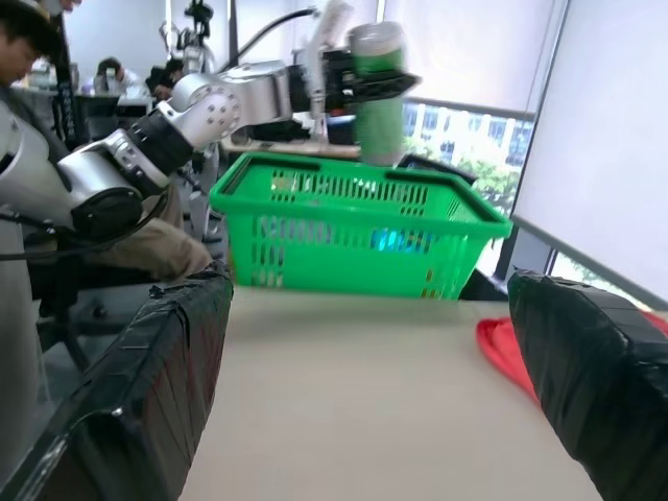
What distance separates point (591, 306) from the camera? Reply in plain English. The range from the camera to point (591, 306) is 7.1 cm.
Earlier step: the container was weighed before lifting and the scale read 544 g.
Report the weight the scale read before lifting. 544 g
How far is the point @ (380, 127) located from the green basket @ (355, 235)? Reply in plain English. The actual distance between the point @ (380, 127) and the green basket @ (355, 235) is close to 17.5 cm.
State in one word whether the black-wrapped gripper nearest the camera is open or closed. Open
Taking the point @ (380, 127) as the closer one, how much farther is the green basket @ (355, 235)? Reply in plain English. The additional distance from the camera to the green basket @ (355, 235), beyond the point @ (380, 127), is 14.3 cm.
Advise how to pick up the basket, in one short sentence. Grip it firmly by its rim and keep it level so that nothing inside tips out.
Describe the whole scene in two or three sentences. A green plastic basket stands on a pale tabletop, with a robot arm holding a green and white cylindrical container above it. Something red lies at the right side of the table. People sit in the background on the left, and windows with pale blinds are on the right.
